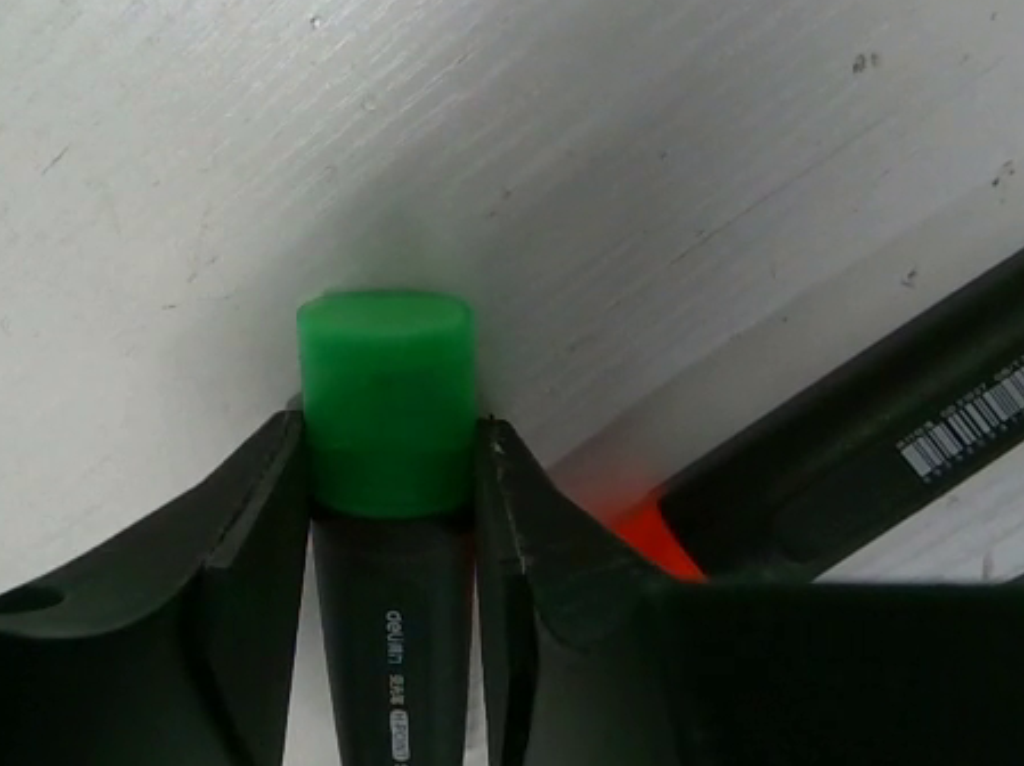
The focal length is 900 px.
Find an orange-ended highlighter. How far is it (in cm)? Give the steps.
Pixel: (899, 432)
Edge pixels: (845, 366), (932, 499)
Apparent size = sqrt((932 - 845)^2 + (499 - 366)^2) = 159 px
Real size: about 2.4 cm
Depth = focal length * real size / apparent size = 900 * 2.4 / 159 = 13.6 cm
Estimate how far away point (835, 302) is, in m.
0.138
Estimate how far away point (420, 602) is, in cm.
14.4
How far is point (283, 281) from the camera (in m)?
0.138
